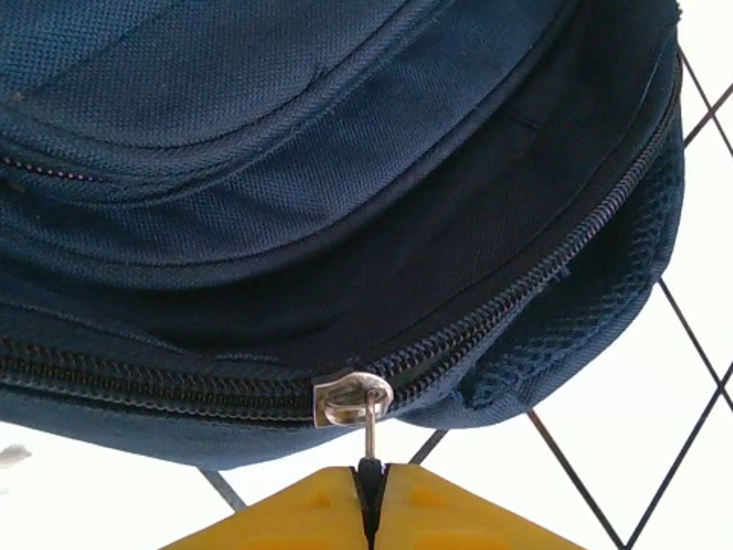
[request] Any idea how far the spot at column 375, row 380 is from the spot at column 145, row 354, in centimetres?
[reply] I'd say 4.1 centimetres.
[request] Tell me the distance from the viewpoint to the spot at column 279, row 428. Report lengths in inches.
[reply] Its depth is about 4.3 inches.
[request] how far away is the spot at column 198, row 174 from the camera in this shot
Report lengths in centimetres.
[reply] Roughly 14.0 centimetres.
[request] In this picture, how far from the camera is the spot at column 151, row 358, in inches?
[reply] 4.2 inches from the camera.
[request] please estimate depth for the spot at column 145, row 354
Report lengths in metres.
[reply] 0.107 metres from the camera.
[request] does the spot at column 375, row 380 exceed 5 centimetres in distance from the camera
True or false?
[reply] true
